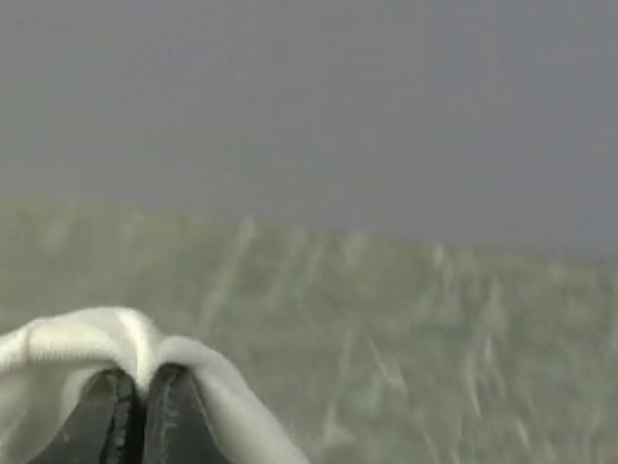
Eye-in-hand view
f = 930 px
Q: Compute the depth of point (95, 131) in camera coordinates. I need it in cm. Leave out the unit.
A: 73.3
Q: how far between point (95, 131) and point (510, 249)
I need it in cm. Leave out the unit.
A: 36.5
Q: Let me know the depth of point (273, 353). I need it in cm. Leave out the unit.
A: 72.3
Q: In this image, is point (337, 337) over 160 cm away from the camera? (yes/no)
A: No.
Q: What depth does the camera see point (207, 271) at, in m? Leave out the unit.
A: 0.762
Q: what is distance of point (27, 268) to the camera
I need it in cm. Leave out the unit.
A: 73.6
